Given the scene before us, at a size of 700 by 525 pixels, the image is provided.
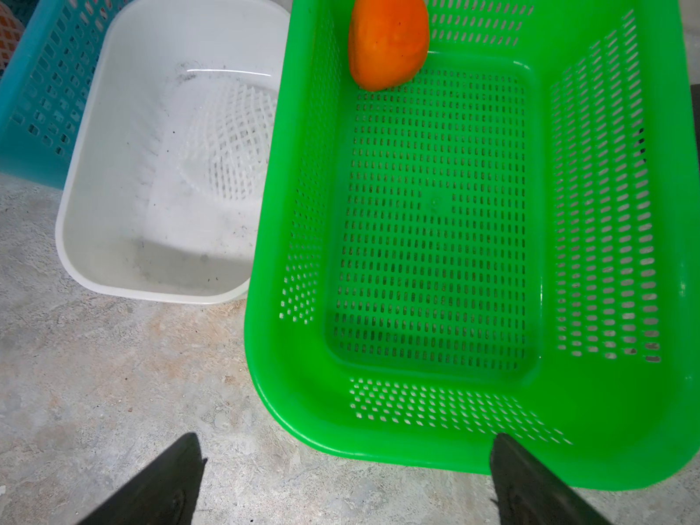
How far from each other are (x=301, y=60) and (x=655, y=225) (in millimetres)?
252

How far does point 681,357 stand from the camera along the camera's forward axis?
173 millimetres

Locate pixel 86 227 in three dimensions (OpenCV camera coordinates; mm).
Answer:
(-204, -25, 224)

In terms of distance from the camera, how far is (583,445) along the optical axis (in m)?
0.170

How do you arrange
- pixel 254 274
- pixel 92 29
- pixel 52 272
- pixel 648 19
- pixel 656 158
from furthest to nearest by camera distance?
pixel 52 272 → pixel 92 29 → pixel 648 19 → pixel 656 158 → pixel 254 274

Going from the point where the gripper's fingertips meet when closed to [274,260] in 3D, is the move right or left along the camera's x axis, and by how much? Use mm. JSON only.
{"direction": "left", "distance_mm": 44}

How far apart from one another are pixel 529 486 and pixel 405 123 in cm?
29.3

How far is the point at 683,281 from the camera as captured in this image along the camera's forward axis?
17.9cm

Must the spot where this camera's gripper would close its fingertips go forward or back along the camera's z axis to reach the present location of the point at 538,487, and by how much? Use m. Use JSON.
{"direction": "back", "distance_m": 0.022}

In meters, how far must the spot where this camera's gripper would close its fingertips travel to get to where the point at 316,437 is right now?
0.075

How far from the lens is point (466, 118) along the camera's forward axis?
0.306 m

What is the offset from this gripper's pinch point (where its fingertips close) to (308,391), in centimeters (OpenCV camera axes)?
(-2.4, 1.9, 8.5)

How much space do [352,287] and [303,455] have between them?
140 millimetres

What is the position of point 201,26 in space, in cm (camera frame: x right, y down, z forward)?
(-13.3, -19.6, 27.0)

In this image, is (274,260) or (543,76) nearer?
(274,260)

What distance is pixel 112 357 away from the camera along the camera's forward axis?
255 millimetres

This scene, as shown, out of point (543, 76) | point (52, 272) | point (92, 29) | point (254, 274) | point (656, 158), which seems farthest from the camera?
point (543, 76)

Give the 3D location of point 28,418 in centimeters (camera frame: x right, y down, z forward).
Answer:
(-28.2, 12.7, 24.2)

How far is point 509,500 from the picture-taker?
8.1cm

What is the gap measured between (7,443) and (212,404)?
0.588 feet

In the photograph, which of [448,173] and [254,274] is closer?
[254,274]

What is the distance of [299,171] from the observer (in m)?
0.203

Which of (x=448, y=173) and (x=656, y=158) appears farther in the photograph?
(x=448, y=173)

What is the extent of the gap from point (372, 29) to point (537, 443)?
30.1cm

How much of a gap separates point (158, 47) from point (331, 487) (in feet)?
1.298

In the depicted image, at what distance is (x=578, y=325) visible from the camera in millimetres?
234

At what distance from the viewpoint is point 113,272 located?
239 millimetres
